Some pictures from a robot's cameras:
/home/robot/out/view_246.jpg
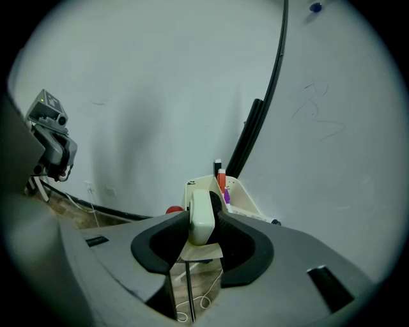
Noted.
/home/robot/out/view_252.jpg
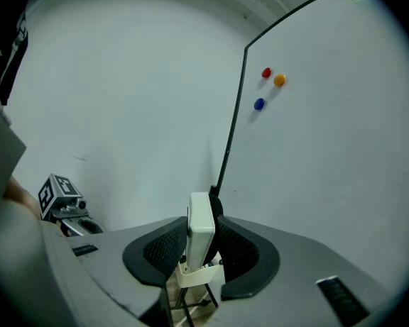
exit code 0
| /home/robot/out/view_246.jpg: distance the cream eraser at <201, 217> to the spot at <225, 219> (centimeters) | 2.6 |
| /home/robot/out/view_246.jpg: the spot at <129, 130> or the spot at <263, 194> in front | spot at <263, 194> |
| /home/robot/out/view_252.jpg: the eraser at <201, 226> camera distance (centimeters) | 9.1 |
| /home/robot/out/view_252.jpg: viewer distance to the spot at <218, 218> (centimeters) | 9.8 |
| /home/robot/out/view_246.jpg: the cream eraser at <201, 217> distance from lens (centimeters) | 9.3 |
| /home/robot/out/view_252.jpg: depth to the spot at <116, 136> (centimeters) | 53.1 |
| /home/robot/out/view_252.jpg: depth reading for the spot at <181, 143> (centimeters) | 71.1 |
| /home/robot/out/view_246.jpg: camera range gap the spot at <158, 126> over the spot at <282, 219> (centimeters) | 44.3 |
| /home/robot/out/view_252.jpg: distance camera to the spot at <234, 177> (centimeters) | 26.3 |
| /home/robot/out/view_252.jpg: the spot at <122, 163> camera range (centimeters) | 56.9 |
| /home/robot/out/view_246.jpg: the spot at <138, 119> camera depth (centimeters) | 47.6 |
